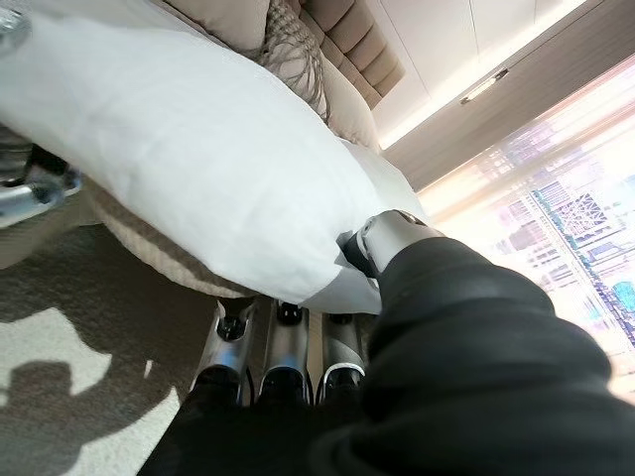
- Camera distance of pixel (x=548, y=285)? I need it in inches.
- I'd estimate 70 in.
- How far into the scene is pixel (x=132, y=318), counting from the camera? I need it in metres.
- Its depth is about 0.27 m.
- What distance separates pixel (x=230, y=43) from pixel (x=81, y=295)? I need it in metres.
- Roughly 0.88 m.
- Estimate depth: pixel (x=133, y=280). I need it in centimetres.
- I'd estimate 28 cm.
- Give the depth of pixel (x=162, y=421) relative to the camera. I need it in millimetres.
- 251 mm or so.
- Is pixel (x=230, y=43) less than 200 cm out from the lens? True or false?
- True
